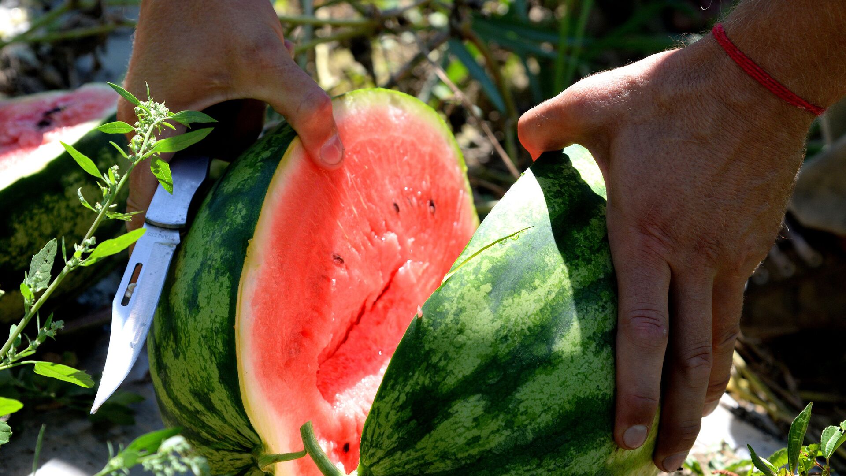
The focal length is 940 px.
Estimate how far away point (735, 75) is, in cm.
40.6
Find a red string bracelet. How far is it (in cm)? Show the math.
Location: (761, 74)
Edge pixels: (710, 31), (818, 115)
Apparent size = √((818 − 710)² + (115 − 31)²) = 137 px
Real size ≈ 5.9 cm
Distance from the camera = focal length × real size ÷ apparent size = 940 × 5.9 ÷ 137 = 40.5 cm
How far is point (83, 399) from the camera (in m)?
0.52
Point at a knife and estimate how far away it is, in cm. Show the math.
Location: (147, 273)
Edge pixels: (94, 412), (190, 156)
Apparent size = √((190 − 94)² + (412 − 156)²) = 273 px
Real size ≈ 12.3 cm
Distance from the camera = focal length × real size ÷ apparent size = 940 × 12.3 ÷ 273 = 42.4 cm
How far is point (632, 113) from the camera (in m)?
0.41
